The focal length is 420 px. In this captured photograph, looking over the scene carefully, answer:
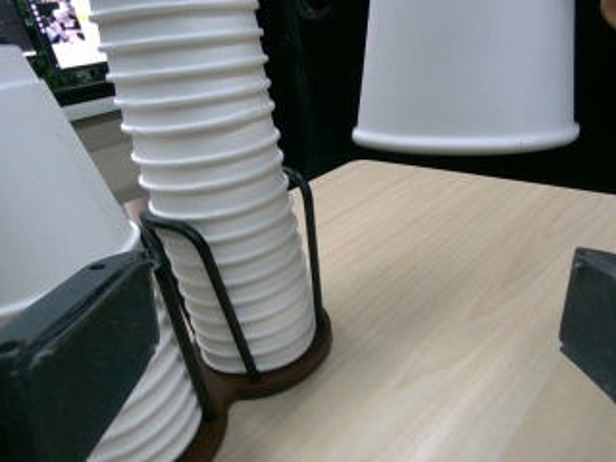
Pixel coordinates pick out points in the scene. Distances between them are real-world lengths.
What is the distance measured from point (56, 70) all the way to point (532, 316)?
6.224 ft

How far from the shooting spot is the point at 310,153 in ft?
5.480

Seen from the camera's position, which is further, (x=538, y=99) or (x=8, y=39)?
(x=8, y=39)

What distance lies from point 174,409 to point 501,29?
22.7cm

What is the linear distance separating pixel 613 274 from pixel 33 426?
96mm

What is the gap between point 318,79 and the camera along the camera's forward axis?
1.539m

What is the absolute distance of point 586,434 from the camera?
0.215 meters

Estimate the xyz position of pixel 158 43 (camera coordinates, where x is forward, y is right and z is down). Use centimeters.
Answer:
(19.4, -6.8, -8.6)

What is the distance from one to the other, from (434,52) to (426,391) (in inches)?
7.98

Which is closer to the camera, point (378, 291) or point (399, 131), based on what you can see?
point (399, 131)

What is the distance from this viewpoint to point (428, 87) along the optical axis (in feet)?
0.457

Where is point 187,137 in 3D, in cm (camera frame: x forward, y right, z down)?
(21.2, -6.0, -4.7)

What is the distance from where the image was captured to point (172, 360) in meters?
0.222

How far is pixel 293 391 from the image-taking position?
0.903ft

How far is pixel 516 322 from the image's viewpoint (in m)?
0.297

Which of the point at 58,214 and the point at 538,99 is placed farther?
the point at 58,214

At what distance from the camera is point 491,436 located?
22.3 cm

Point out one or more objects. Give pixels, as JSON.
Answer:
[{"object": "wire holder", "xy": [231, 322]}]
